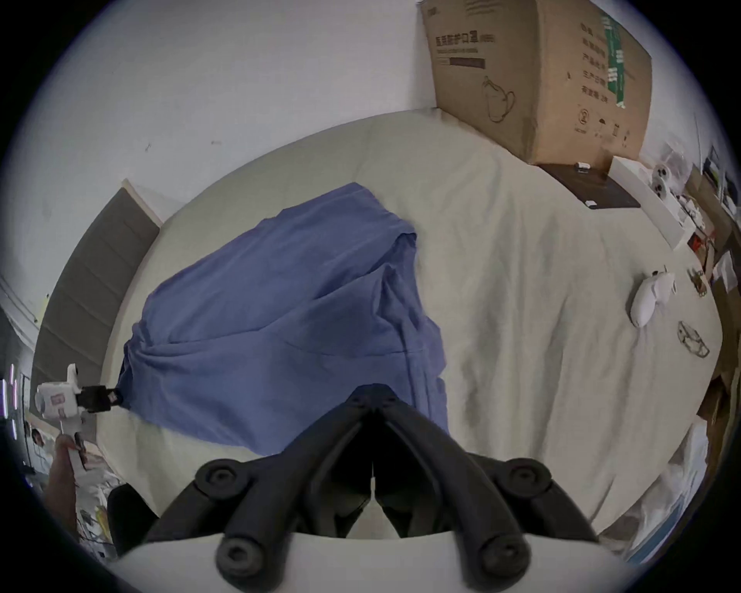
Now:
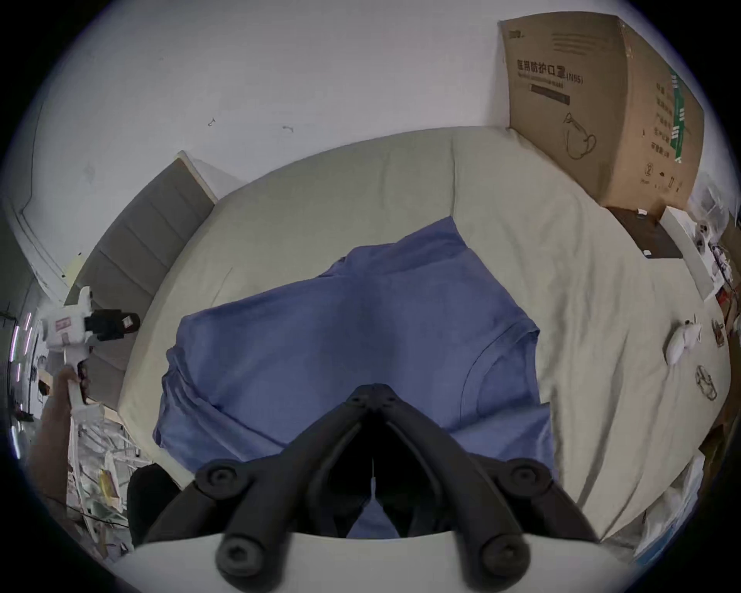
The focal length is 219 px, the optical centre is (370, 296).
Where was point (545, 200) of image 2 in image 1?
[458, 166]
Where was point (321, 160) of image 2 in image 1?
[248, 169]
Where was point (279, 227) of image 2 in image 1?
[202, 242]
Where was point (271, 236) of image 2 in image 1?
[195, 251]
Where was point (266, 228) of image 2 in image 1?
[192, 245]
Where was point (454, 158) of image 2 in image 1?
[366, 143]
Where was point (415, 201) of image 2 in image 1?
[314, 193]
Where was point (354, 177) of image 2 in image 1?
[269, 181]
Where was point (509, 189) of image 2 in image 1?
[415, 163]
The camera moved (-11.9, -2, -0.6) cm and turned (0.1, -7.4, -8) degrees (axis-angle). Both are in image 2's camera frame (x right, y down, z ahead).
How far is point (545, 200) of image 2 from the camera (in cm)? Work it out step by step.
Match in image 1: (458, 166)
Lens distortion: too large to triangulate
Depth ≈ 32.5 cm
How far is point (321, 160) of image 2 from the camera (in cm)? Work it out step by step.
Match in image 1: (248, 169)
Lens distortion: too large to triangulate
Depth ≈ 72.0 cm
